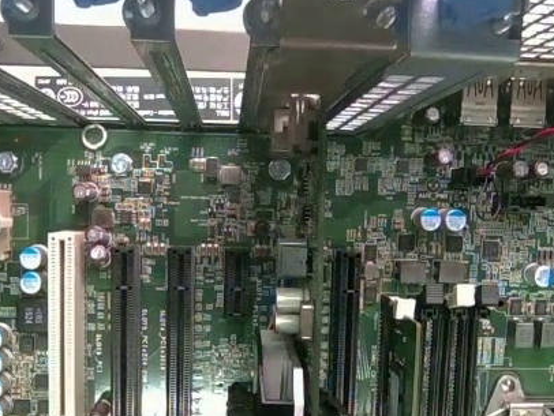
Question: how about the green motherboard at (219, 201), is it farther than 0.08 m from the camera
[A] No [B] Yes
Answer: B

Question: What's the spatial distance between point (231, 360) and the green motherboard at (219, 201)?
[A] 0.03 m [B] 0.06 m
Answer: B

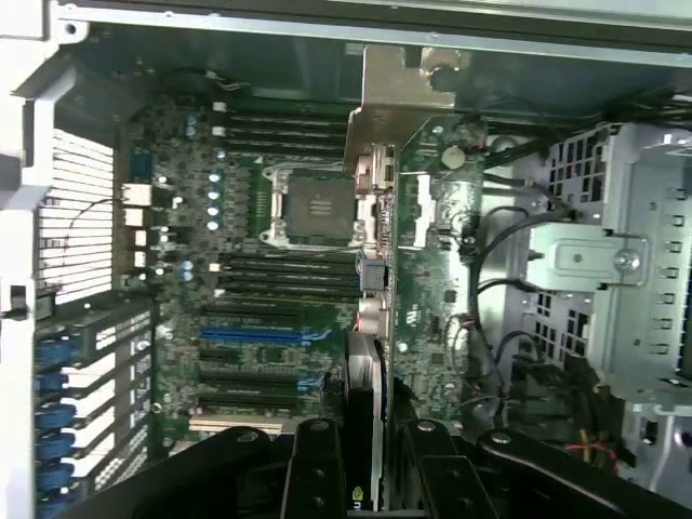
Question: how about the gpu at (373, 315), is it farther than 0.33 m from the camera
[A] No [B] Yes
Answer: A

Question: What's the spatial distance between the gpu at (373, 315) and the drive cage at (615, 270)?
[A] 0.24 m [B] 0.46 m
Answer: A

